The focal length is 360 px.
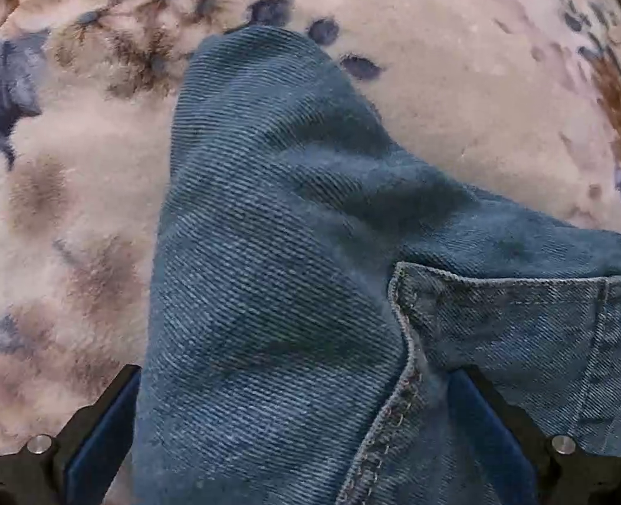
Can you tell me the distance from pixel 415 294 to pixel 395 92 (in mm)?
77

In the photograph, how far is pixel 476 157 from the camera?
133 millimetres

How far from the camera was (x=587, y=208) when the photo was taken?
15.0 cm

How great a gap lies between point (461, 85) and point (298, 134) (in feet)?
0.30

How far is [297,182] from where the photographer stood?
8.5 centimetres

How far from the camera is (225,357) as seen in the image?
0.251 feet

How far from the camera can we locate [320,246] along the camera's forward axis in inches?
3.20

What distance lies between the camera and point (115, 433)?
0.251ft

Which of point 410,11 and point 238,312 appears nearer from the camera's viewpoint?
point 238,312

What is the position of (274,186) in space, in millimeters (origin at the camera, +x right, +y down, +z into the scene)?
(-8, -15, 82)

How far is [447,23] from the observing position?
14.1 cm

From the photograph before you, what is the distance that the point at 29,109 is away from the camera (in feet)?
0.31

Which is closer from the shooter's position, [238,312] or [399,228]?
[238,312]

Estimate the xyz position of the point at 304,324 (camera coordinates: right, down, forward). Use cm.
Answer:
(-0.1, 1.6, 7.9)

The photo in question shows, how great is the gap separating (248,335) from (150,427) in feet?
0.12

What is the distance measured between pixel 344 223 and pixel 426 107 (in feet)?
0.24

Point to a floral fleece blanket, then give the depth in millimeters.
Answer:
[73,192], 97 millimeters
